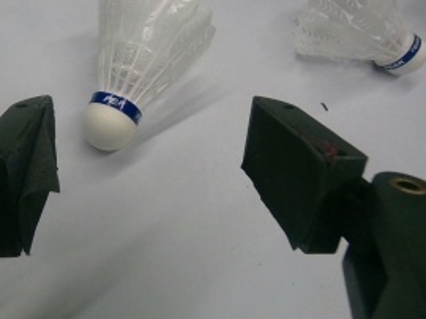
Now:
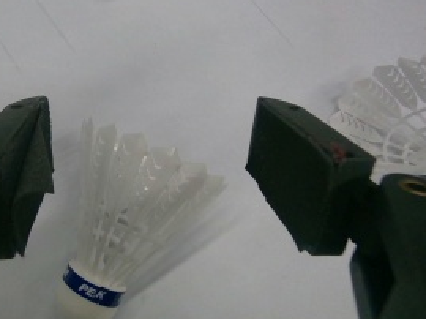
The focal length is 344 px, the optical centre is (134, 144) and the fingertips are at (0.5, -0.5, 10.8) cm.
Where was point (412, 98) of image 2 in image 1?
[353, 5]
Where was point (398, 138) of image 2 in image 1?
[349, 39]
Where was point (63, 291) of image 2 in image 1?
[90, 107]
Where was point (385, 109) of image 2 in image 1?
[335, 19]
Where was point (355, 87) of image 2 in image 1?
[309, 5]
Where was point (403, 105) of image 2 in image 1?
[348, 12]
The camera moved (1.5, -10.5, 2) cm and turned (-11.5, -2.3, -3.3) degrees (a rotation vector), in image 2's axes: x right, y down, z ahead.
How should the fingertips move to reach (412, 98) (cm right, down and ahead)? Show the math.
Match in image 1: (353, 5)
Lens distortion: small
Without the rotation = (353, 5) rotated by (11.5, 2.3, 3.3) degrees = (410, -74)
Parallax in y = -74 − 98 = -172 px
Pixels from centre = -74 − 144 = -218 px
Depth = (focal length × move down − pixels from centre × move ahead) ÷ parallax = (344 × (-10.5) − (-218) × 2) ÷ (-172) = (-3612 − (-436)) ÷ (-172) = -3176 ÷ (-172) = 18.5 cm
Right of the camera ≈ 15.2 cm
Down from the camera ≈ -2.5 cm
From the fingertips = (right, down, depth) − fingertips = (15.2, -2.5, 18.5) − (0.5, -0.5, 10.8) = (14.7, -2.0, 7.7) cm
Would the fingertips close on that exact spot? no
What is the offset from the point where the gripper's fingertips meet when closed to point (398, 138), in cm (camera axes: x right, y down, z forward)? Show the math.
Match in image 1: (349, 39)
Lens distortion: small
Without the rotation = (349, 39) rotated by (11.5, 2.3, 3.3) degrees = (397, -32)
Parallax in y = -32 − 138 = -170 px
Pixels from centre = -32 − 144 = -176 px
Depth = (focal length × move down − pixels from centre × move ahead) ÷ parallax = (344 × (-10.5) − (-176) × 2) ÷ (-170) = (-3612 − (-352)) ÷ (-170) = -3260 ÷ (-170) = 19.2 cm
Right of the camera ≈ 14.9 cm
Down from the camera ≈ -0.3 cm
From the fingertips = (right, down, depth) − fingertips = (14.9, -0.3, 19.2) − (0.5, -0.5, 10.8) = (14.4, 0.2, 8.4) cm
Would the fingertips close on that exact spot? no
